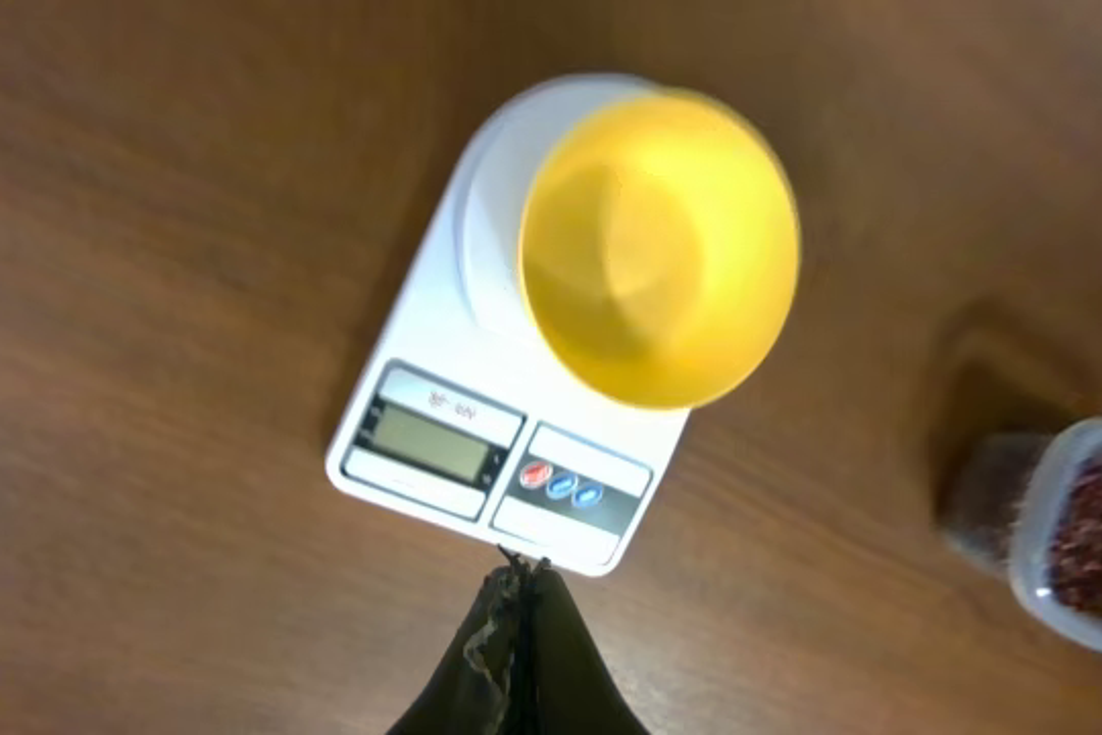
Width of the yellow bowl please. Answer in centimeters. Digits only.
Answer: 11.2
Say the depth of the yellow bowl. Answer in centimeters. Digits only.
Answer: 29.4
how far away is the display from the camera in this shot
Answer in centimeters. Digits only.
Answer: 29.1
